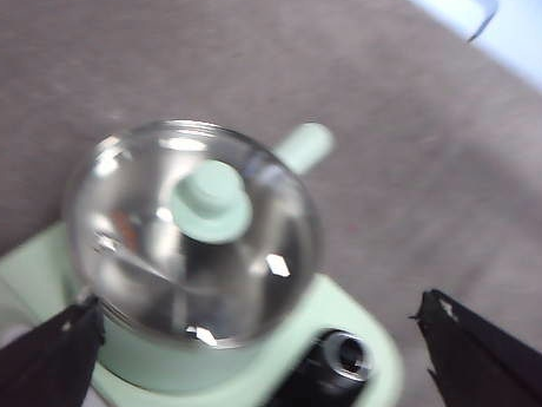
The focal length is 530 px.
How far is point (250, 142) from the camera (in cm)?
39.0
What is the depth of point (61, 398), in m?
0.102
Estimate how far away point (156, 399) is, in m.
0.346
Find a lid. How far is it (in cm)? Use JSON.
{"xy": [196, 230], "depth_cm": 30.4}
